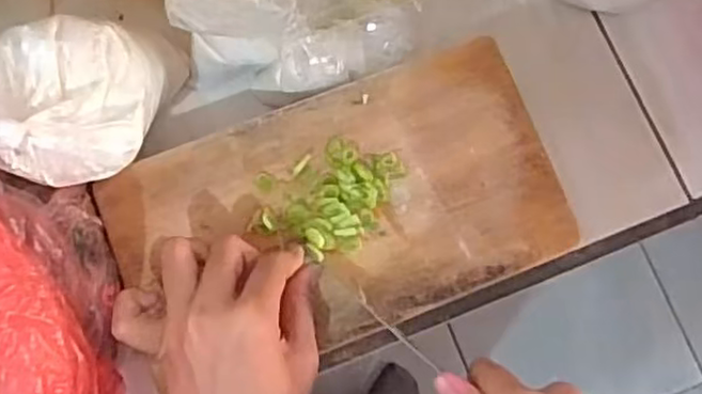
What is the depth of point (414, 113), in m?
0.393
